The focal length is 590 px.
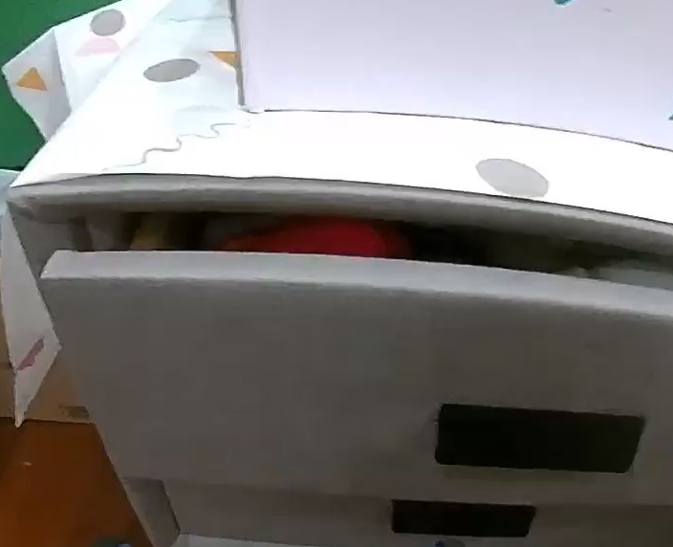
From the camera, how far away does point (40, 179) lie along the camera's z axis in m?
0.221

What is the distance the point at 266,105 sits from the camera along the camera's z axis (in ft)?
0.840

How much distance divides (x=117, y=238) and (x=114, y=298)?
82mm

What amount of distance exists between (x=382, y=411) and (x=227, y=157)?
128 mm

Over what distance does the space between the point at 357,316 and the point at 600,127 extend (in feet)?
0.498

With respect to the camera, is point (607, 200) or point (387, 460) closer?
point (607, 200)

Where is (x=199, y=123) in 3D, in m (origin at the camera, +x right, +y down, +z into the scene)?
(-0.059, -0.068, 0.252)

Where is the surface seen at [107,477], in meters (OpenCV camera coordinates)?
(-0.258, 0.225, 0.596)

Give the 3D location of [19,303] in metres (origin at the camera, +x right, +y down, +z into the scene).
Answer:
(-0.172, 0.011, 0.287)

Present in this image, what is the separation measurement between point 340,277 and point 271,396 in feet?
0.230

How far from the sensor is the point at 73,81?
17.54 inches

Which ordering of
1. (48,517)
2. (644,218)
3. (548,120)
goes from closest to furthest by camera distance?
(644,218) → (548,120) → (48,517)

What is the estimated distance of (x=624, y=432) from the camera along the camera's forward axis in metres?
0.261

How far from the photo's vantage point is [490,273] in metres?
0.220

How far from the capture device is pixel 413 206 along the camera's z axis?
0.216 metres

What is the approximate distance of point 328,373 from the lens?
0.241m

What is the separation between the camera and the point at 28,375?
1.093 feet

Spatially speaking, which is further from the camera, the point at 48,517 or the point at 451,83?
the point at 48,517

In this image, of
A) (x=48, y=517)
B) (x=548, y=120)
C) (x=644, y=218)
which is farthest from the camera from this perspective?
(x=48, y=517)

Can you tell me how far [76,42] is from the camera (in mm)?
458

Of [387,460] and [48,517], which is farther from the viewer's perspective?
[48,517]

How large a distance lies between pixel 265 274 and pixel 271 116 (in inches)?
3.29

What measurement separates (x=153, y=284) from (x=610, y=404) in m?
0.207
